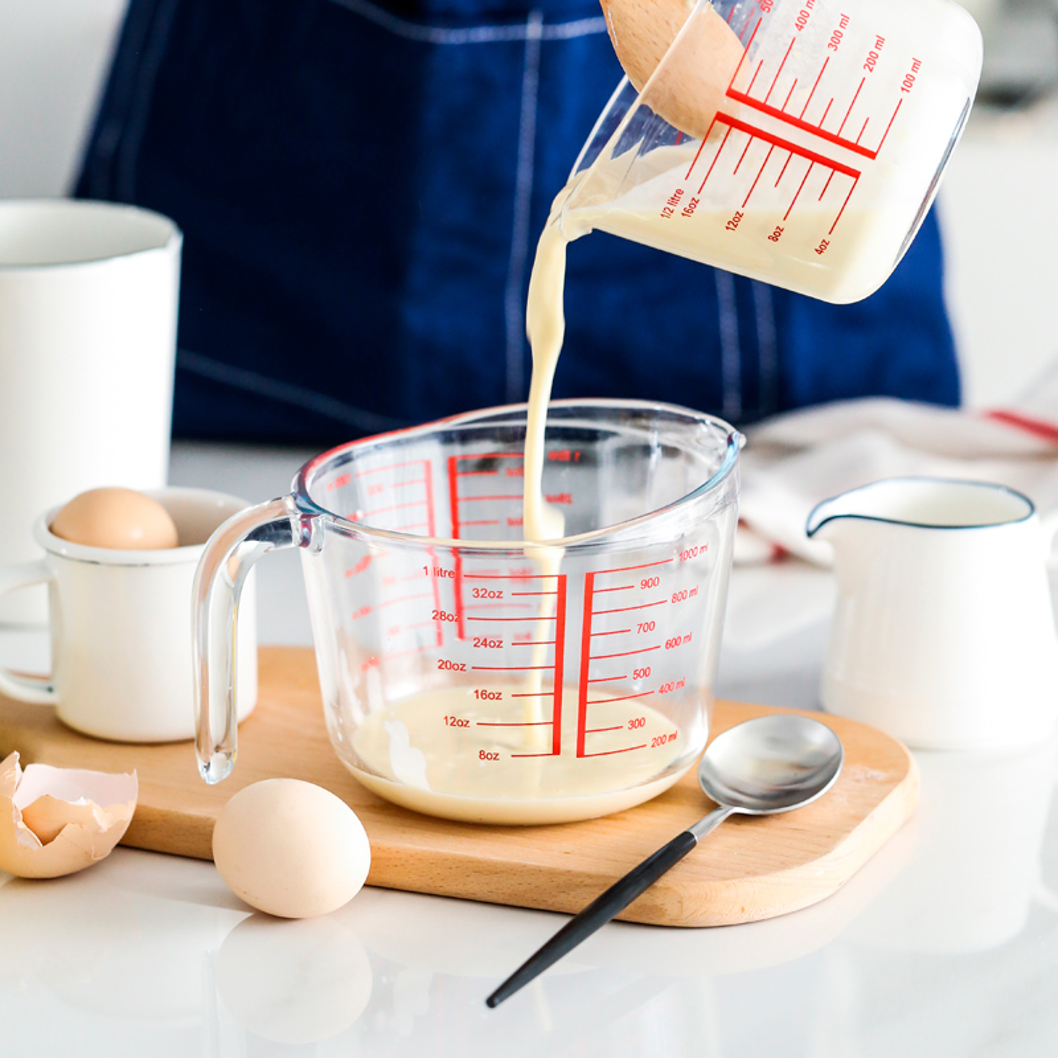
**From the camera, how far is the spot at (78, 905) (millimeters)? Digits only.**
704

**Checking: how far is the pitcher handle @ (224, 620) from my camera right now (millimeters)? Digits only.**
716

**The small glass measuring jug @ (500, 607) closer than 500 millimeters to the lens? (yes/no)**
no

